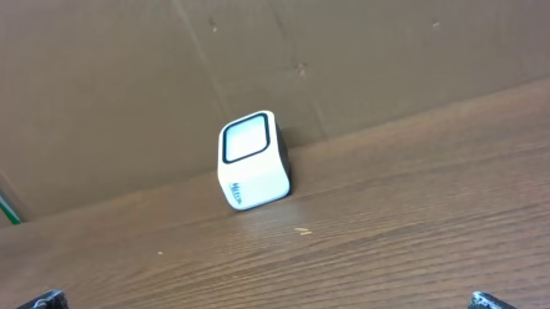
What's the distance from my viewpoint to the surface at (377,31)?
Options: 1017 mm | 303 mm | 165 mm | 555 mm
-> 555 mm
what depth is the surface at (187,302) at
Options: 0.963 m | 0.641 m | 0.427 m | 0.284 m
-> 0.427 m
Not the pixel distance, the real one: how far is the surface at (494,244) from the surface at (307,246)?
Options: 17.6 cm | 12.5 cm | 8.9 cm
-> 17.6 cm
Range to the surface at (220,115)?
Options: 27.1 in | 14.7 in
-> 27.1 in
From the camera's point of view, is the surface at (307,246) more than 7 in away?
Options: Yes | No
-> Yes
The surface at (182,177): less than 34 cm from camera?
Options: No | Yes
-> No
